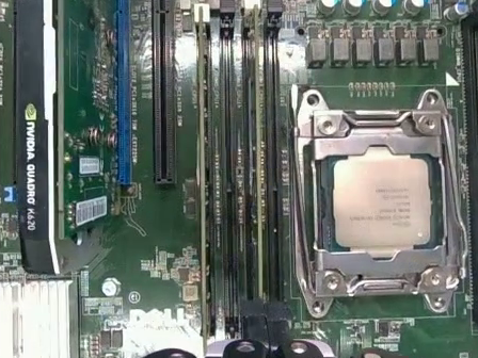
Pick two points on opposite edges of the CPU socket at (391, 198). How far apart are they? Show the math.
Real size: about 7.5 cm
Edges: (294, 202), (457, 196)
Apparent size = sqrt((457 - 294)^2 + (202 - 196)^2) = 163 px
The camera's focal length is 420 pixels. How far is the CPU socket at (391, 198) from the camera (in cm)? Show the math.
Distance from the camera = focal length * real size / apparent size = 420 * 7.5 / 163 = 19.3 cm
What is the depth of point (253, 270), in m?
0.188
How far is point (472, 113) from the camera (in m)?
0.194
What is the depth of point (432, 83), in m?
0.196
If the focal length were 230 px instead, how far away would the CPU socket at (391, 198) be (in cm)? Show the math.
Distance from the camera = focal length * real size / apparent size = 230 * 7.5 / 163 = 10.6 cm
